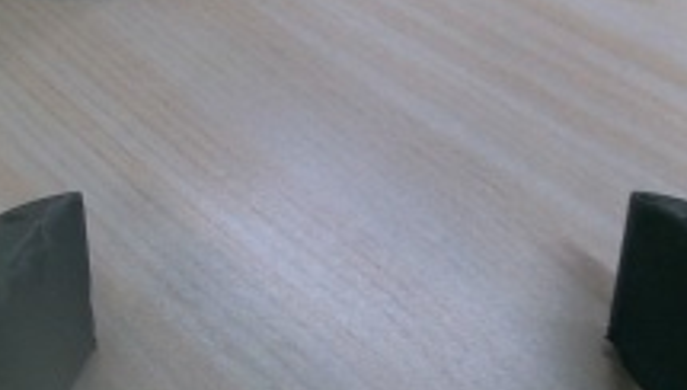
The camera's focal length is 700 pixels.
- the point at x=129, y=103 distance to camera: 123 millimetres
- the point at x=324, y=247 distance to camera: 113 millimetres
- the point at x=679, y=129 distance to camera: 127 millimetres
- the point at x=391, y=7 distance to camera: 135 millimetres
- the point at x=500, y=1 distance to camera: 137 millimetres
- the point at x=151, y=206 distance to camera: 115 millimetres
